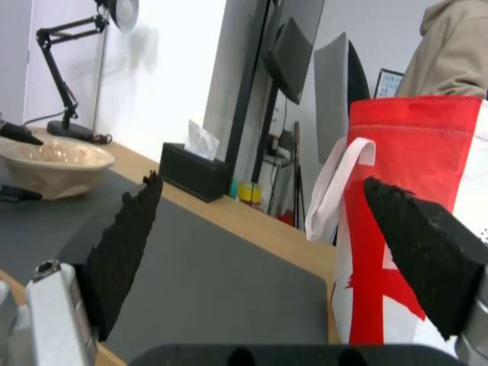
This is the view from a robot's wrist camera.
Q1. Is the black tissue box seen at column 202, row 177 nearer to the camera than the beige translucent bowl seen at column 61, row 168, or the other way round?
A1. the beige translucent bowl

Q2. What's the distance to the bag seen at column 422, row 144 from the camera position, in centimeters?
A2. ~24 centimeters

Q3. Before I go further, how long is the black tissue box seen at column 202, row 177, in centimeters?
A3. ~24 centimeters

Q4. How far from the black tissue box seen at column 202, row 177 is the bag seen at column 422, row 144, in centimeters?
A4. ~63 centimeters

